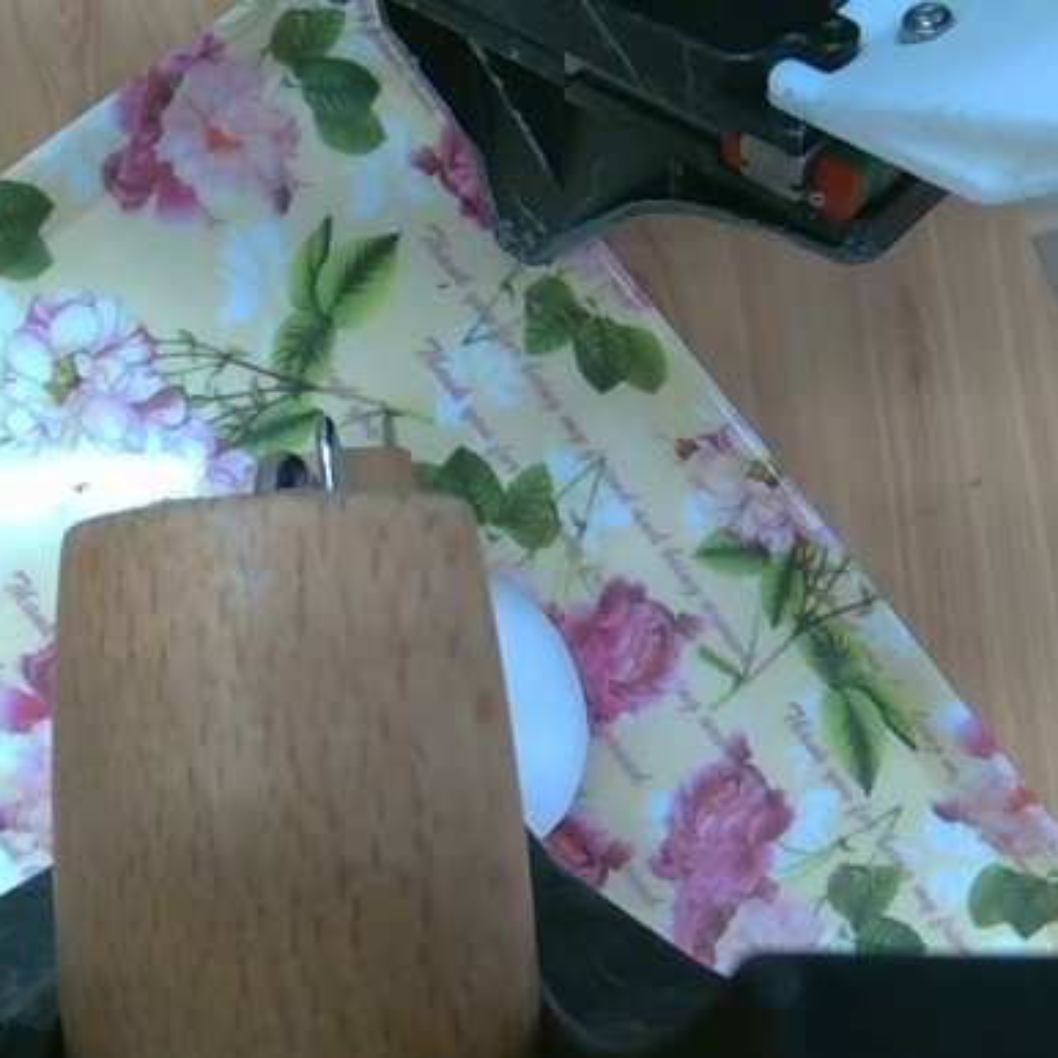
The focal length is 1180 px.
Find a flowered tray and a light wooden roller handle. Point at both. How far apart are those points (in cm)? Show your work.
Flowered tray: pixel (223, 272), depth ≈ 25.6 cm
Light wooden roller handle: pixel (297, 905), depth ≈ 7.3 cm
Offset in the image plane ≈ 10.2 cm
Depth offset = 25.6 - 7.3 = 18.3 cm
Straight-line distance = √(offset in the image plane² + depth offset²) = √(10.2² + 18.3²) = 21.0 cm
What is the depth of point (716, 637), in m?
0.267
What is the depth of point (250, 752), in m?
0.075
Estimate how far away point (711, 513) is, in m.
0.269
